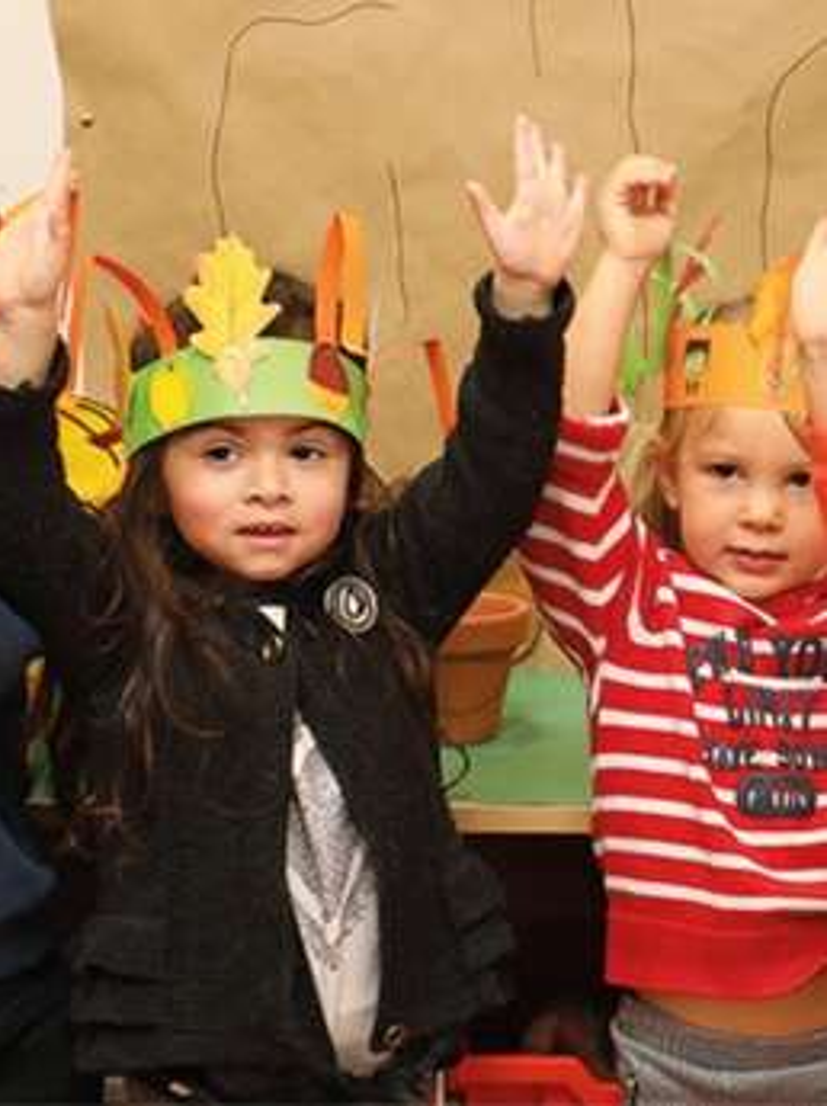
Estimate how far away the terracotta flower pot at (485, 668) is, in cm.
261.5
